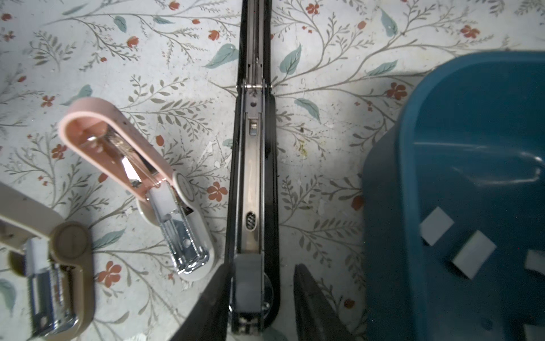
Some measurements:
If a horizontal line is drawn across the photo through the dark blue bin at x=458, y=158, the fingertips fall below it.
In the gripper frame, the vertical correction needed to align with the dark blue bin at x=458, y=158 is 31 mm up.
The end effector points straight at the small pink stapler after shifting 75 mm to the left and 61 mm up.
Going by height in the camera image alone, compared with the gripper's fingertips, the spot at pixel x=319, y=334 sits lower.
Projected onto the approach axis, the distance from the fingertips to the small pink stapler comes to 25 mm.
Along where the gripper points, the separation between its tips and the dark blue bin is 60 mm.
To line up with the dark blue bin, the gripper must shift right.
